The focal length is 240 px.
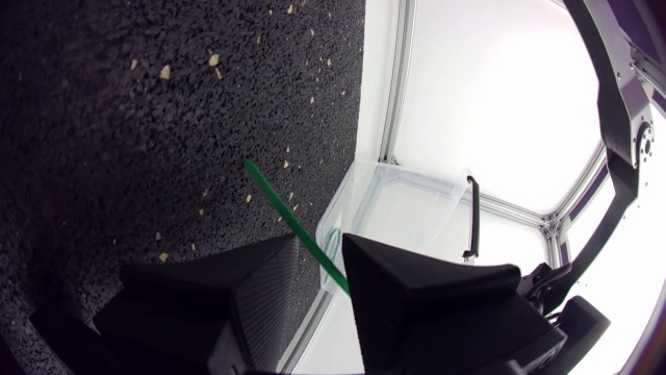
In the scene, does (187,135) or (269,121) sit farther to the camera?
(269,121)

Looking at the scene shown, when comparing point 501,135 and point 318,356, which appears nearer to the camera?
point 318,356

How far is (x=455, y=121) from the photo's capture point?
606mm

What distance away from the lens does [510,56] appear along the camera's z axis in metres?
0.41

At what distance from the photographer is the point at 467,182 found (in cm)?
26.8

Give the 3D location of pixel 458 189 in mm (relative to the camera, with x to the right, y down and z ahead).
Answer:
(176, 17, 272)

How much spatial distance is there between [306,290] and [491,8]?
2.384ft

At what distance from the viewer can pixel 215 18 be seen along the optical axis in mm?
67

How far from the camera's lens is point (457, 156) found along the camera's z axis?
67.5cm

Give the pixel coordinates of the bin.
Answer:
[401,203]

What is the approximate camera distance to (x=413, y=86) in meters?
0.60

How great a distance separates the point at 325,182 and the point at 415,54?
50.3cm

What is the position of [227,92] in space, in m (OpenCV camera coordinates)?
(-0.040, -0.035, 0.088)

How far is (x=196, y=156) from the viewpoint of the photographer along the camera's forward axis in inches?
3.29

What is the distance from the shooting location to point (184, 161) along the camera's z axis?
0.258 feet

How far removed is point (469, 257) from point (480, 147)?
0.57 m

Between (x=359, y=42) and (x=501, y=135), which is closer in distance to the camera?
(x=359, y=42)

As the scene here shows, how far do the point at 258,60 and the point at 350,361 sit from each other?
574 mm
